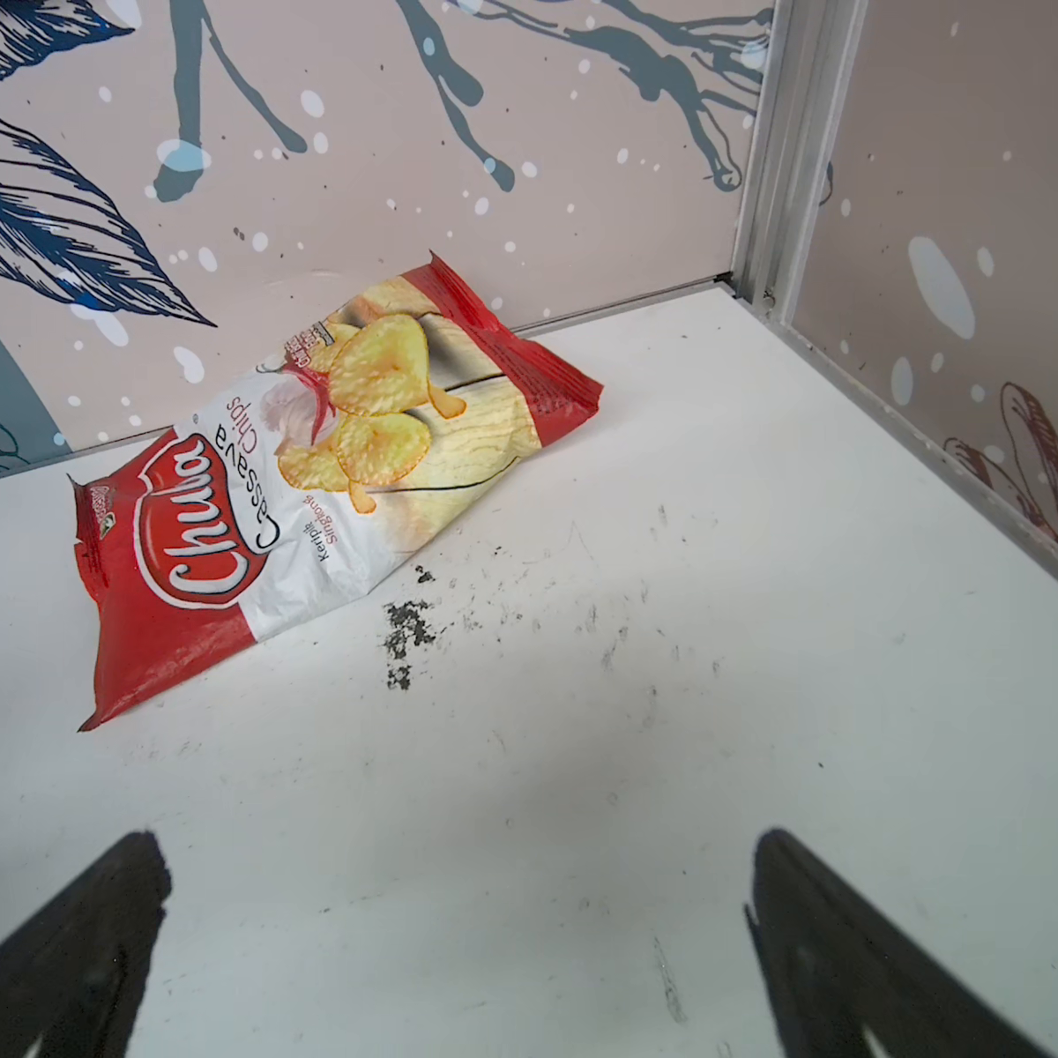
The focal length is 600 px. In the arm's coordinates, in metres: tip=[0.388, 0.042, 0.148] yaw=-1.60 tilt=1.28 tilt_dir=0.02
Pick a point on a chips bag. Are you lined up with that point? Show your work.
Chips bag: pixel (308, 475)
Where the gripper would land if lowered vertically: (521, 1016)
Error right in the image: about -0.086 m
Error up in the image: about 0.198 m
Image right, in the arm's axes = (cos(yaw), sin(yaw)) = (cos(-1.60), sin(-1.60)) = (-0.029, -1.000)
Image up, in the arm's axes = (-sin(yaw), cos(yaw)) = (1.000, -0.029)
Move = error right * image right + error up * image up = -0.086 * (-0.029, -1.000) + 0.198 * (1.000, -0.029) = (0.200, 0.080) m
New position = tip + move = (0.388, 0.042) + (0.200, 0.080) = (0.588, 0.122) m
Distance to move = sqrt(0.200^2 + 0.080^2) = 0.215 m
Lined up (within 0.02 m)? 0.215 >= 0.02, so no
